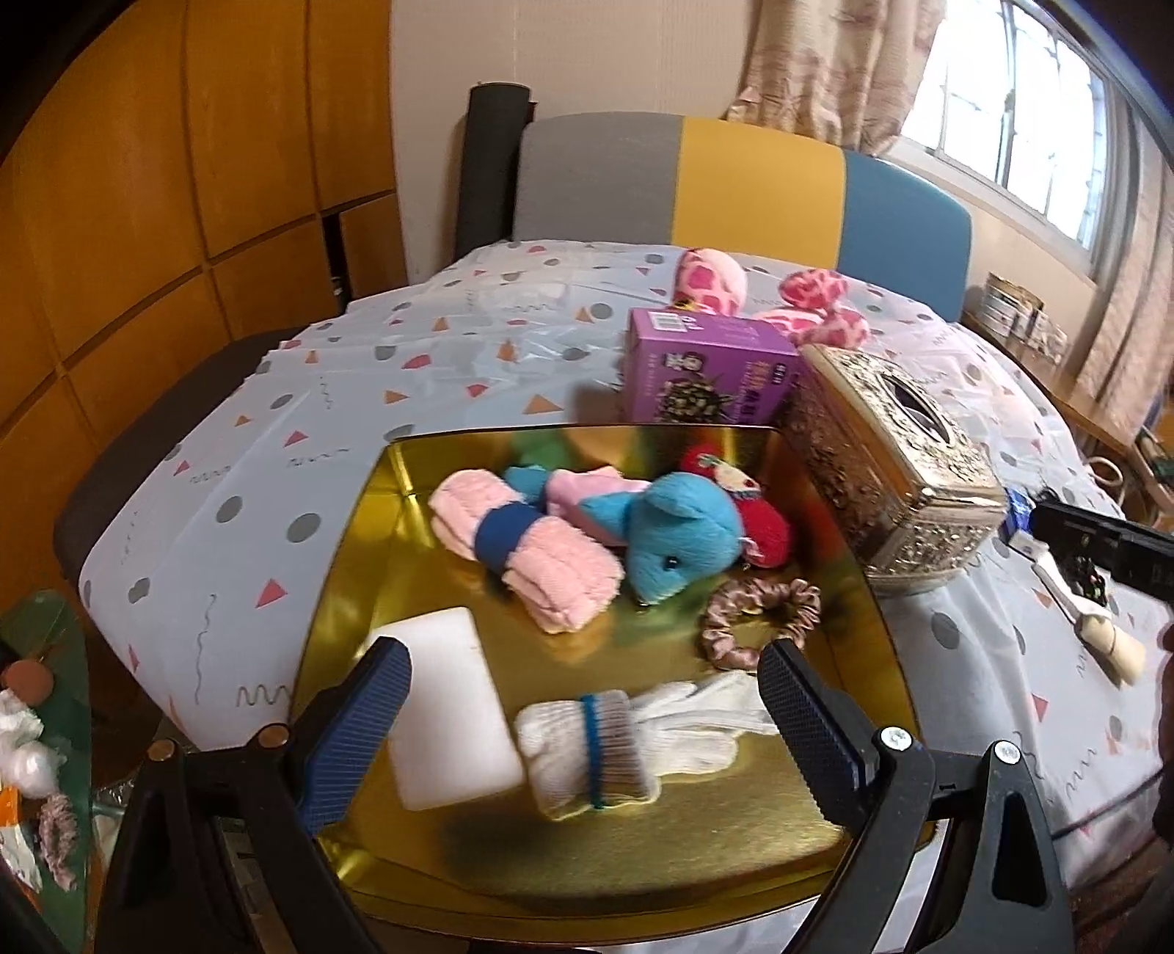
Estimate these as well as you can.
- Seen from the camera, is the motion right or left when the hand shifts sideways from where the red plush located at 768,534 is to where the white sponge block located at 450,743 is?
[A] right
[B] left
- B
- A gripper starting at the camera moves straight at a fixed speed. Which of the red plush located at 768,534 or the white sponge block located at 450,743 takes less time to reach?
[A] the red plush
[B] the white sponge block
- B
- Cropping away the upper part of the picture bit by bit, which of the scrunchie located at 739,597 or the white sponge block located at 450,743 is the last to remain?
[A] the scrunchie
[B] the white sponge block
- B
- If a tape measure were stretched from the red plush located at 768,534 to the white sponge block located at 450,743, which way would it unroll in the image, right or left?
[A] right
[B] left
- B
